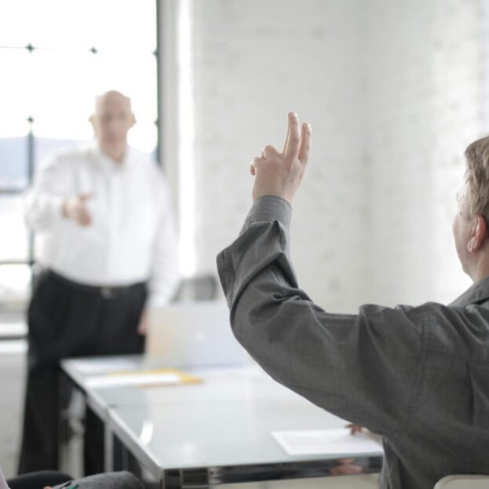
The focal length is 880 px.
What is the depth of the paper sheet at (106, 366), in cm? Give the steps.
Edges: (63, 367), (140, 363)
True size: about 31.2 cm
Size in pixels = sqrt((140 - 63)^2 + (367 - 363)^2) = 77 px
Depth = focal length * true size / size in pixels = 880 * 31.2 / 77 = 356.6 cm
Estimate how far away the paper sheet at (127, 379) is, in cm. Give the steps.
Edges: (85, 381), (181, 378)
True size: about 34.5 cm
Size in pixels = sqrt((181 - 85)^2 + (381 - 378)^2) = 96 px
Depth = focal length * true size / size in pixels = 880 * 34.5 / 96 = 316.2 cm
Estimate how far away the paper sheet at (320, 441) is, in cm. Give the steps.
Edges: (277, 444), (380, 442)
True size: about 24.2 cm
Size in pixels = sqrt((380 - 277)^2 + (444 - 442)^2) = 103 px
Depth = focal length * true size / size in pixels = 880 * 24.2 / 103 = 206.8 cm
